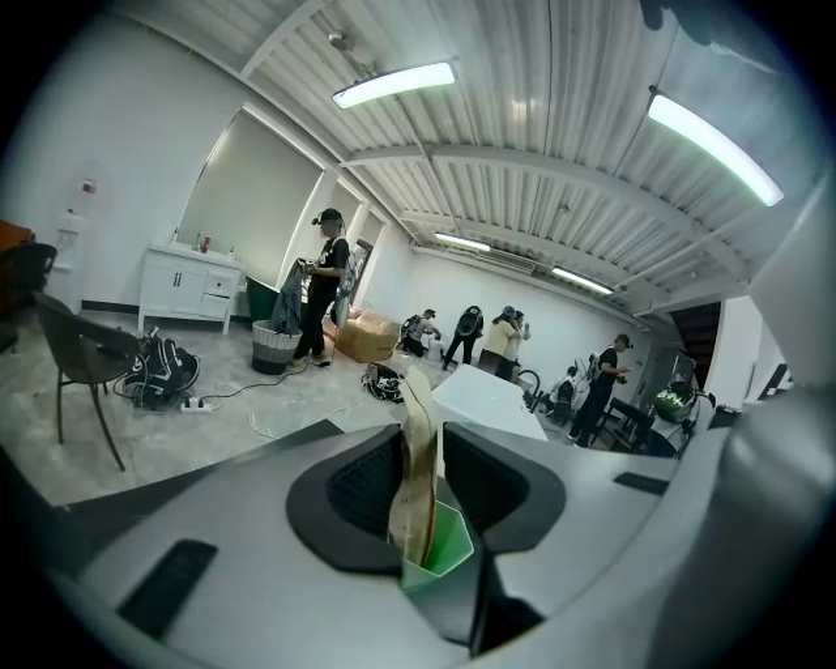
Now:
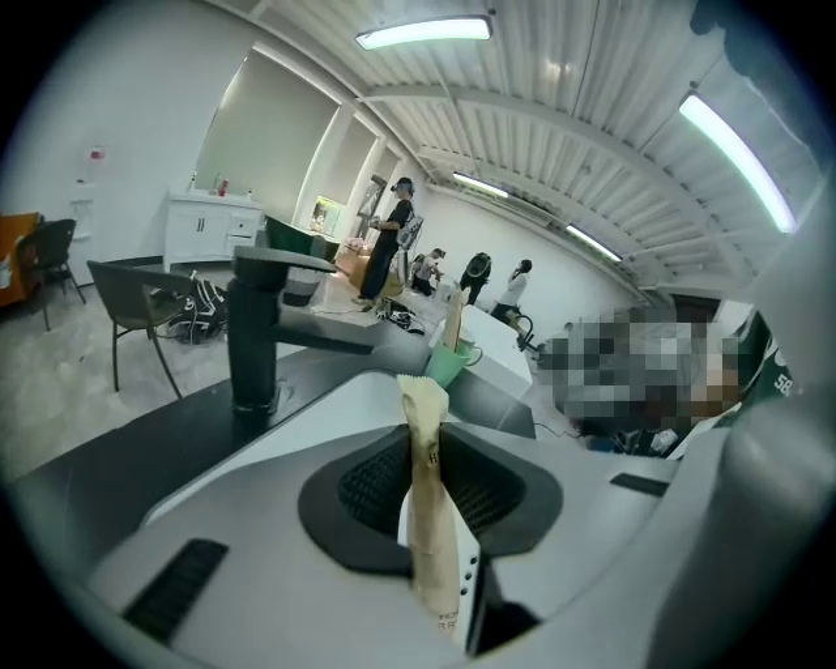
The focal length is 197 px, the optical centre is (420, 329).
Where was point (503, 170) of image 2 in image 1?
[482, 224]
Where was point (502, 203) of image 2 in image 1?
[485, 257]
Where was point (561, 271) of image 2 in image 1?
[553, 315]
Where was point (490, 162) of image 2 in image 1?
[469, 218]
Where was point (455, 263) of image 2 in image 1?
[446, 322]
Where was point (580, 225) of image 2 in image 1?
[565, 265]
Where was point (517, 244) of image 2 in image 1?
[506, 297]
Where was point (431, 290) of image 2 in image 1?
[424, 350]
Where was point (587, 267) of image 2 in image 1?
[578, 306]
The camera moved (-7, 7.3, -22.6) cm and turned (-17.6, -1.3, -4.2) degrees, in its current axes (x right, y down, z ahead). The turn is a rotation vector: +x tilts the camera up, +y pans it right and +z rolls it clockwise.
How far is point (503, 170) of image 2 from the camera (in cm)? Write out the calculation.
Match in image 1: (482, 224)
Lens distortion: too large to triangulate
Depth by eye ≈ 277.3 cm
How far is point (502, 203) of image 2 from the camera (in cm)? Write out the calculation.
Match in image 1: (485, 257)
Lens distortion: too large to triangulate
Depth by eye ≈ 370.1 cm
